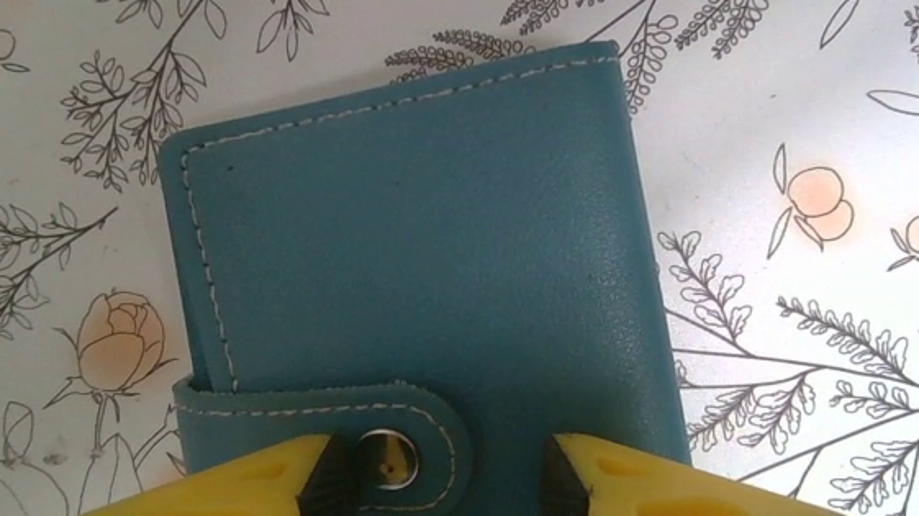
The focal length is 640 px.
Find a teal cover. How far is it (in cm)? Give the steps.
Position in the image: (415, 258)
Edges: (177, 402), (662, 314)
Size in the image = √((662 − 177)² + (402 − 314)²) = 493 px
True size ≈ 7.6 cm
Distance = focal length × true size ÷ size in the image = 640 × 7.6 ÷ 493 = 9.9 cm
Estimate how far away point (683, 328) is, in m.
0.112
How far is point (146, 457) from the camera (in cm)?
11.5
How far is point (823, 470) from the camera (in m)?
0.112
